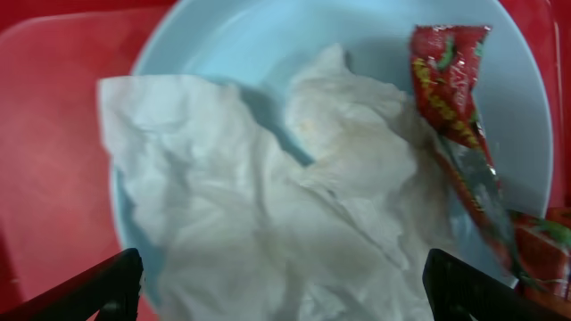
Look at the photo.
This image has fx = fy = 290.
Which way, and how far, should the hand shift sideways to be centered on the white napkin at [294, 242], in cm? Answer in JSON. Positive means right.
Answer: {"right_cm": 0.5}
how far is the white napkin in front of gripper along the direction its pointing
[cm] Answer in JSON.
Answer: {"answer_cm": 2.9}
